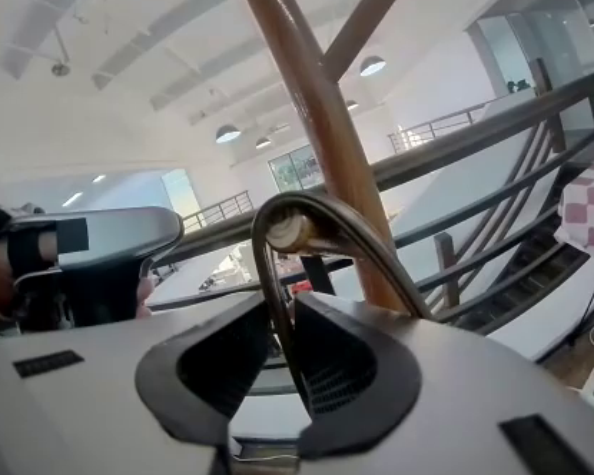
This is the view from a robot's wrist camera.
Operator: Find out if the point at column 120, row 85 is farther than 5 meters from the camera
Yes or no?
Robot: No.
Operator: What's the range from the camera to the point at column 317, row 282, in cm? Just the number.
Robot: 63.8
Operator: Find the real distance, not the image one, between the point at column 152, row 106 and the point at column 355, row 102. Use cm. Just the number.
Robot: 511.2
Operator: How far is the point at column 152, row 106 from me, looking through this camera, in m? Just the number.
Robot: 3.282
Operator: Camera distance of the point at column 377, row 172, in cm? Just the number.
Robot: 54.5
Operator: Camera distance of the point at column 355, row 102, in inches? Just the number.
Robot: 201.5
